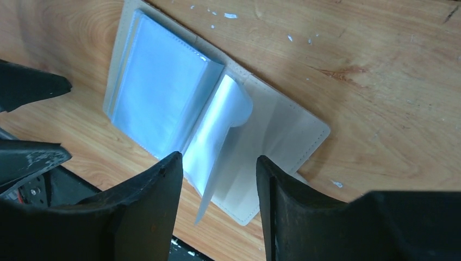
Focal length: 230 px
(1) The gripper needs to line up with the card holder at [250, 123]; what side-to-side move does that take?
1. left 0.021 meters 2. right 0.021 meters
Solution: 2.
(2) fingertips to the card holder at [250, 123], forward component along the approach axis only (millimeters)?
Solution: 23 millimeters
